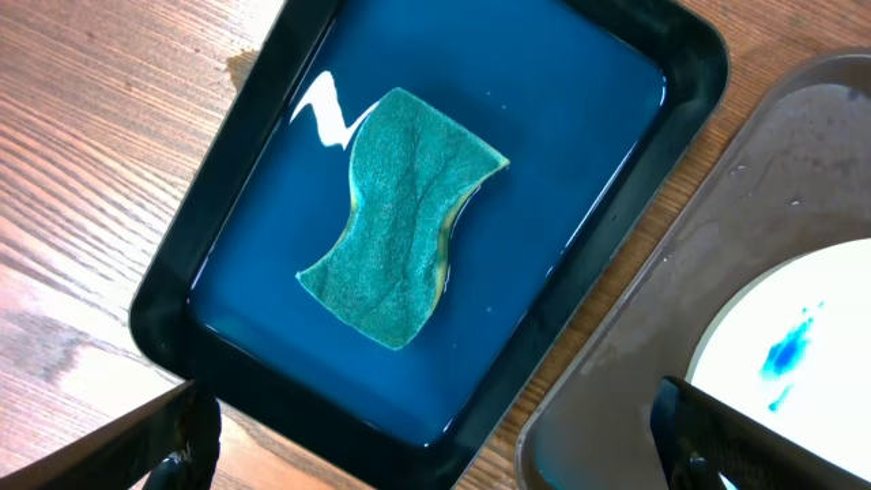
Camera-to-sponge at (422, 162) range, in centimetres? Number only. 20.9
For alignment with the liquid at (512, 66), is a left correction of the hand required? Nope
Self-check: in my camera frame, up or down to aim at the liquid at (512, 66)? up
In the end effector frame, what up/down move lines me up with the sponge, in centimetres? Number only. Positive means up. 1.6
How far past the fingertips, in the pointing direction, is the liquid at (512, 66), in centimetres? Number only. 17.7
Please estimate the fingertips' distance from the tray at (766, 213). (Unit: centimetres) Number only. 23.5
